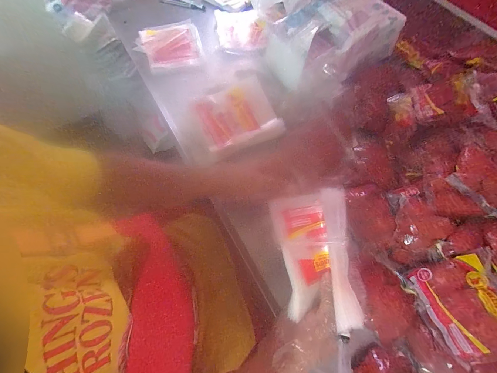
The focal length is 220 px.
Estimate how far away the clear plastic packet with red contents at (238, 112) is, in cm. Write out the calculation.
Opposite edges: (201, 134), (272, 105)
Actual size ≈ 17.8 cm
Size in the image = sqrt((272 - 201)^2 + (134 - 105)^2) = 77 px
Distance = focal length * actual size / size in the image = 220 * 17.8 / 77 = 50.9 cm
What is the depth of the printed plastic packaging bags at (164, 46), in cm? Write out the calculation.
Opposite edges: (134, 50), (199, 36)
Actual size ≈ 18.9 cm
Size in the image = sqrt((199 - 134)^2 + (50 - 36)^2) = 66 px
Distance = focal length * actual size / size in the image = 220 * 18.9 / 66 = 63.0 cm
